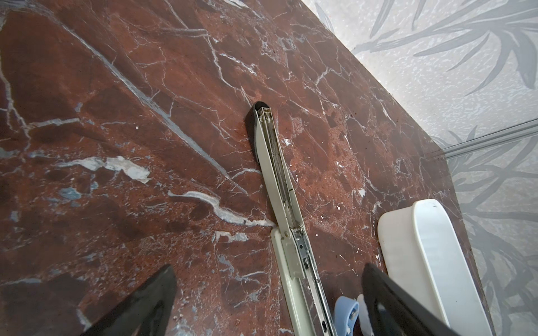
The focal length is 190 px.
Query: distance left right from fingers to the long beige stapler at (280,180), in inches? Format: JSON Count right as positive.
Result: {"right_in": 0.6}
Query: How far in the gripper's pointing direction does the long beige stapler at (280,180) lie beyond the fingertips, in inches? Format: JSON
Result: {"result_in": 4.6}
